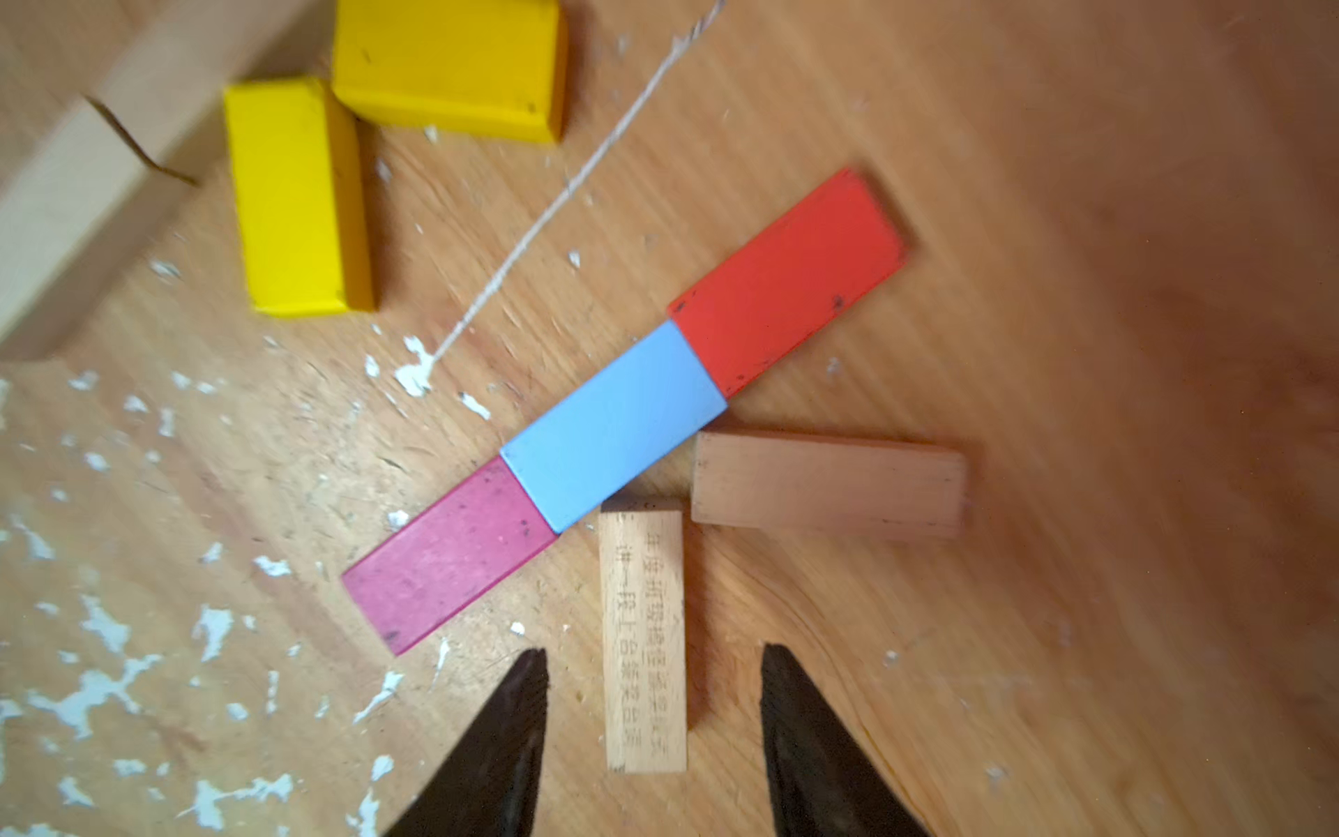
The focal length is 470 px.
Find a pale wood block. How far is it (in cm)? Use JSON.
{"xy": [639, 524], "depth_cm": 13.6}
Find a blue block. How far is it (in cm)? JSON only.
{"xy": [648, 402], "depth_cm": 13.2}
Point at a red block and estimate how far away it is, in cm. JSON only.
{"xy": [830, 251], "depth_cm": 12.7}
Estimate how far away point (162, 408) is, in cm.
15.3
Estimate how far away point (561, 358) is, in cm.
14.7
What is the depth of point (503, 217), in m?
0.144
